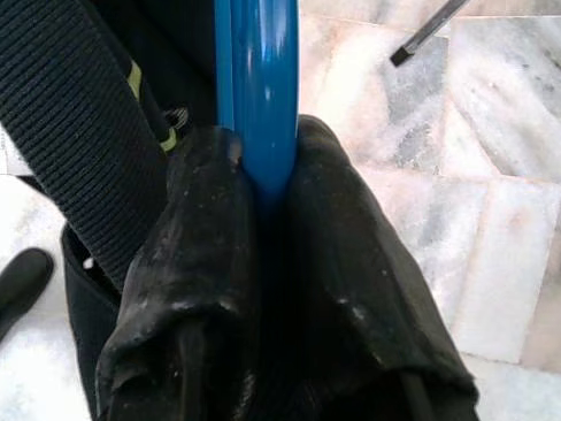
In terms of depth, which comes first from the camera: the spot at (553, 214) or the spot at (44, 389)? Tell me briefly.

The spot at (44, 389) is in front.

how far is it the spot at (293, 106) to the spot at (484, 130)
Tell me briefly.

Around 33.1in.

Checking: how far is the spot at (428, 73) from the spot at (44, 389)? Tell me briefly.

The distance is about 32.2in.

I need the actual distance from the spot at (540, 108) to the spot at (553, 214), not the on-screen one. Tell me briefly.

About 7.4in.

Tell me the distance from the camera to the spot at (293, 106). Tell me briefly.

Roughly 2.9in from the viewpoint.

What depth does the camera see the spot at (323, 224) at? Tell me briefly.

It's 2.5in away.

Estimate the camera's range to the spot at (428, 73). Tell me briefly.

I'd estimate 33.0in.

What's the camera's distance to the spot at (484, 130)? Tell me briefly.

32.6in from the camera.

